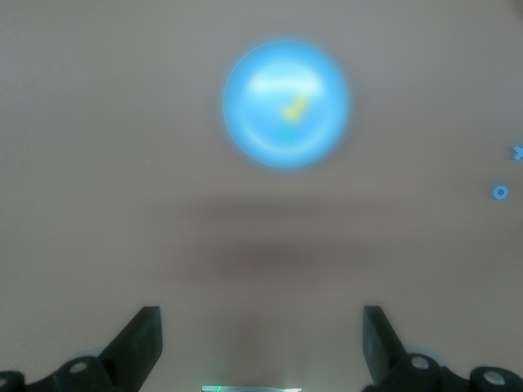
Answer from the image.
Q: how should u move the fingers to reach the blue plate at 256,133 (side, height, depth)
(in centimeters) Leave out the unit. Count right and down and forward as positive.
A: -3.8, -11.1, +40.9
